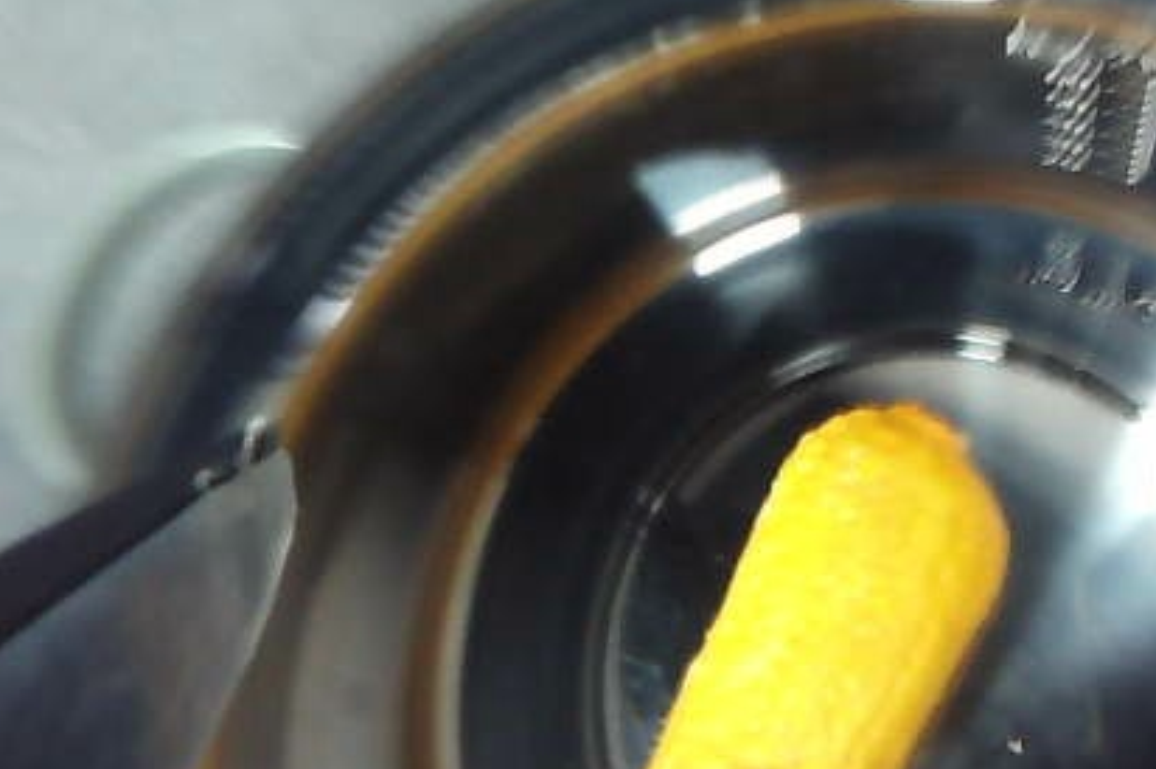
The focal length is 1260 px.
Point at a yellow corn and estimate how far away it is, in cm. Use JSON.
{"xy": [874, 559], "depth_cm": 20.1}
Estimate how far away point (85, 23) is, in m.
0.397
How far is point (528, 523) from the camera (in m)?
0.244
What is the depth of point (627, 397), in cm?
25.1
